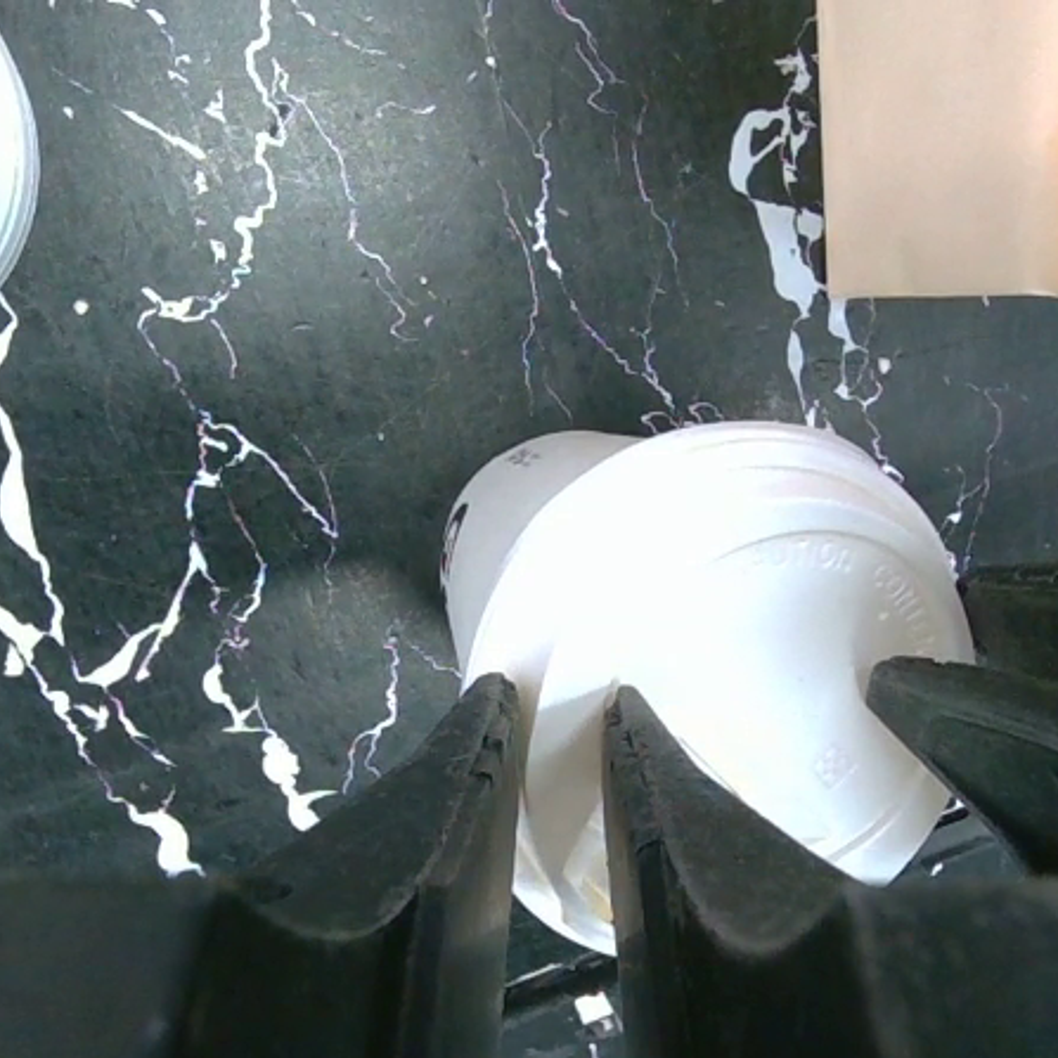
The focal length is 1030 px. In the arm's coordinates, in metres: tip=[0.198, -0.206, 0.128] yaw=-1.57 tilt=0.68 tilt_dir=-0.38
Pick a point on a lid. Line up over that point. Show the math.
Lid: pixel (749, 616)
Spot straight below the gripper: (557, 699)
Offset right in the image ≈ 0.029 m
Offset up in the image ≈ 0.011 m
Image right, in the arm's axes = (cos(yaw), sin(yaw)) = (cos(-1.57), sin(-1.57)) = (0.001, -1.000)
Image up, in the arm's axes = (-sin(yaw), cos(yaw)) = (1.000, 0.001)
Move = offset right * image right + offset up * image up = 0.029 * (0.001, -1.000) + 0.011 * (1.000, 0.001) = (0.011, -0.029) m
New position = tip + move = (0.198, -0.206) + (0.011, -0.029) = (0.209, -0.235) m
Length of the move = sqrt(0.011^2 + (-0.029)^2) = 0.031 m
Lined up already (within 0.02 m)? 0.031 >= 0.02, so no
